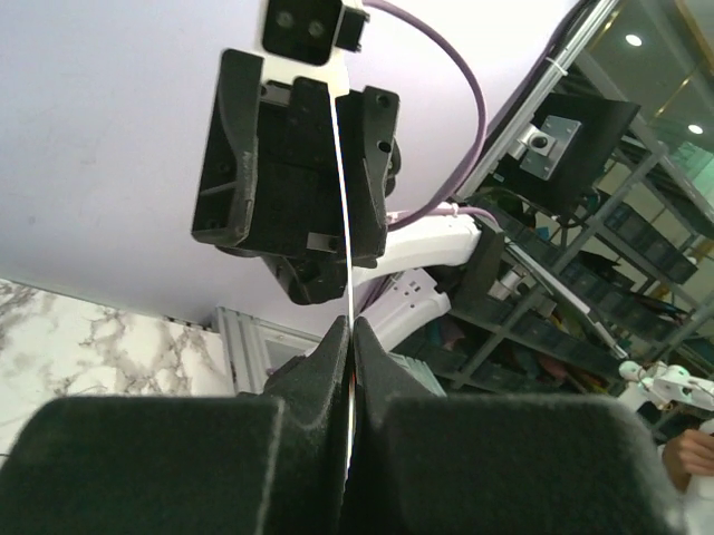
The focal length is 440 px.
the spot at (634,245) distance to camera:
2.38 m
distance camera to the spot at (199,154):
0.67 m
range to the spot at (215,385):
0.65 m
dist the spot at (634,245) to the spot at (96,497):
2.81 m
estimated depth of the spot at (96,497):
0.03 m
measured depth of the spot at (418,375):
1.08 m
